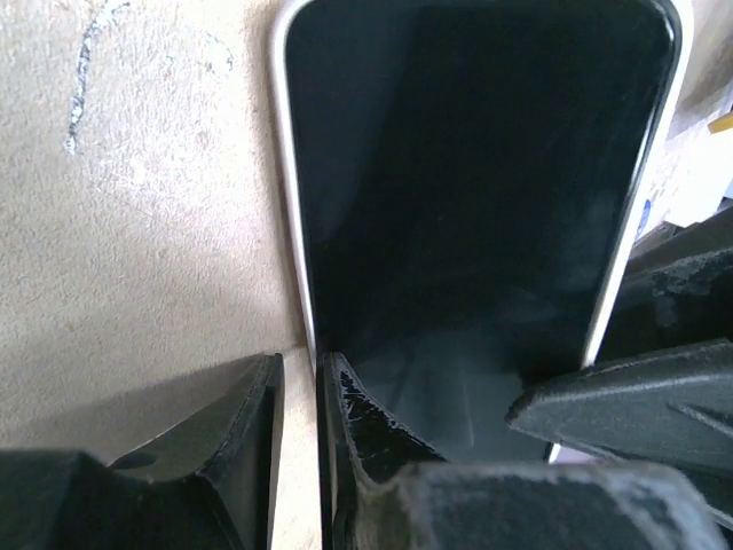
At what distance from the camera does the point at (133, 332) appear?
Roughly 4.3 inches.
Compute the depth of the phone at (477, 219) in camera coordinates.
Roughly 5.2 inches.
How far back from the point at (250, 241) is the point at (418, 380) along the optical axis?
Roughly 1.4 inches.
